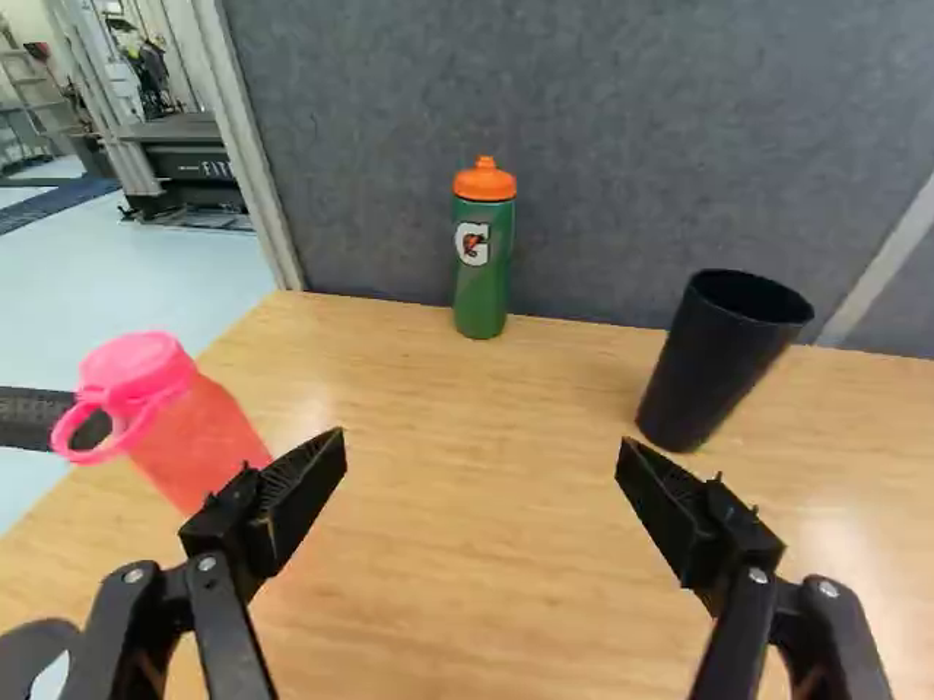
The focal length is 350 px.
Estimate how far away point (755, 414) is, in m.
0.401
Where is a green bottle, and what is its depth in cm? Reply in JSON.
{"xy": [483, 263], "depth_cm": 41.6}
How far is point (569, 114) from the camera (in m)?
0.400
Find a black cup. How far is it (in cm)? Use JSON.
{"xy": [715, 359], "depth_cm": 27.7}
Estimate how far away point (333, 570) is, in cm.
26.7
